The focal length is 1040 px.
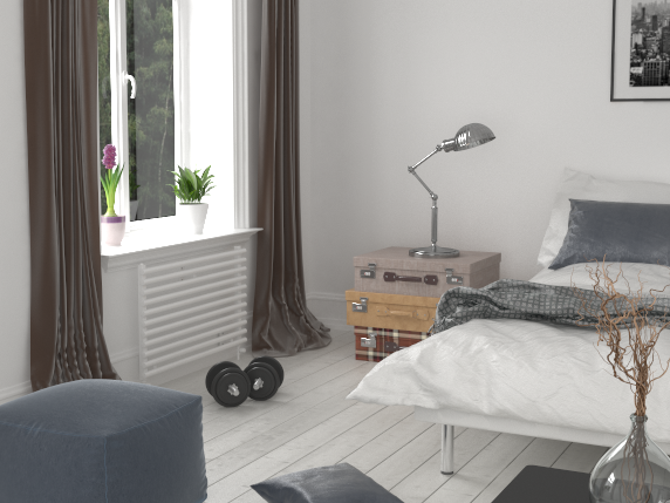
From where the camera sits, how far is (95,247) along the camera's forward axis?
14.5 feet

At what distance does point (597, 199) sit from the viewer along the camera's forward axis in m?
5.26

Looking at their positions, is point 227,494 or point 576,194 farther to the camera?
point 576,194

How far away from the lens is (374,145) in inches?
241

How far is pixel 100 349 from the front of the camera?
175 inches

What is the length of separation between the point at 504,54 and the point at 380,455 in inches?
105

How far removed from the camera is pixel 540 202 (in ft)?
18.7

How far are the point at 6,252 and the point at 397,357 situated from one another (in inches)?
63.2

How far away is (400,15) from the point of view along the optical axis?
5957mm

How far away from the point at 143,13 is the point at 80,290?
1.71m

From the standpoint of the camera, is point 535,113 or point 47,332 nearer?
point 47,332

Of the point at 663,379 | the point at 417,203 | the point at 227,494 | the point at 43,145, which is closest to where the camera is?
the point at 663,379

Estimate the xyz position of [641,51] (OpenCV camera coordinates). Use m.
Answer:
(1.59, -1.04, 5.38)

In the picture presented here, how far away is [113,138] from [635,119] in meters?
2.70

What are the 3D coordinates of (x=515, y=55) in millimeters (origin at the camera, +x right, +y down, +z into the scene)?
(995, -1076, 5681)

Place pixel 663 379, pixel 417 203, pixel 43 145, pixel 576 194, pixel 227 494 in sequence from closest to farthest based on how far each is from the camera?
pixel 663 379, pixel 227 494, pixel 43 145, pixel 576 194, pixel 417 203

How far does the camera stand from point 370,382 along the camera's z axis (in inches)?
142

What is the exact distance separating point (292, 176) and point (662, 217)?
2.03 meters

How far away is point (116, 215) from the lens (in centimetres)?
489

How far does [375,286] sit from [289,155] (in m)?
0.93

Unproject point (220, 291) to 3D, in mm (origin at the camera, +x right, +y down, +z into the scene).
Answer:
(-580, 201, 5288)

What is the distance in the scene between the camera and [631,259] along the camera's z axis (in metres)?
4.85

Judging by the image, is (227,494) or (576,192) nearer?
(227,494)
